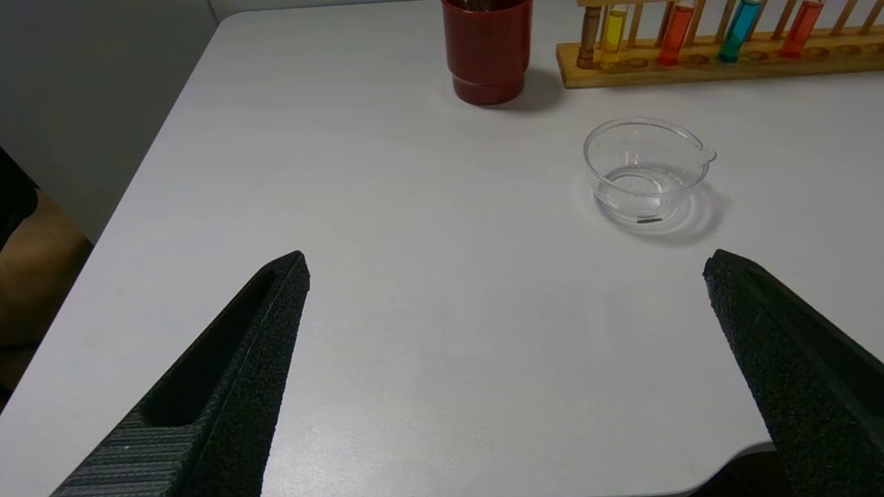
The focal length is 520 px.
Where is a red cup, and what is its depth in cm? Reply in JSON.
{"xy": [487, 34], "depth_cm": 43.0}
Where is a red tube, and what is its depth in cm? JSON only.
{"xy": [805, 26], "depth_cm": 46.7}
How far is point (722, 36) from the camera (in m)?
0.498
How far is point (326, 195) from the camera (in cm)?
41.9
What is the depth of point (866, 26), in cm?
49.3
